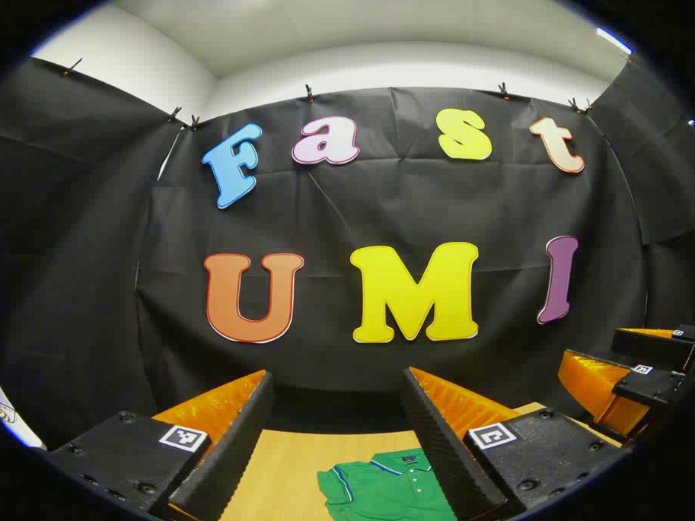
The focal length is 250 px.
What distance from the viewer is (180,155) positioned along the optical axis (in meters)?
0.656

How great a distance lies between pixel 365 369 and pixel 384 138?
27.81 inches

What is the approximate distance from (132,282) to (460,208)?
987mm

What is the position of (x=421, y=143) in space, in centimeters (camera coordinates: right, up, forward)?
(20.8, 36.9, 58.5)

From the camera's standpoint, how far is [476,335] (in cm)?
55.5

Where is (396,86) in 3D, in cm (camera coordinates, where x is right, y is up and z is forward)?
(18.5, 71.7, 65.7)

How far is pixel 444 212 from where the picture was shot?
0.569 m

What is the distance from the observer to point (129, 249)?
532 mm

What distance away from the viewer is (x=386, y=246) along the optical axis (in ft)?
1.883

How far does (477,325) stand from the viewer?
555 millimetres

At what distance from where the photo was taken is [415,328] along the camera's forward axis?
0.557m

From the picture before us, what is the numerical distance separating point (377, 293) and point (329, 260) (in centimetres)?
14.3

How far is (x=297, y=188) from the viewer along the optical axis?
0.631 meters

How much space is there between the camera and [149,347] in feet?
1.762

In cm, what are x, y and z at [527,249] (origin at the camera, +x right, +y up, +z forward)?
(50.3, 3.5, 54.8)

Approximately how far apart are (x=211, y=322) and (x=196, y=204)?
0.415m

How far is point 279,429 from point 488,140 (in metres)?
1.174

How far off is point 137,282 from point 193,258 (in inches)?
9.32
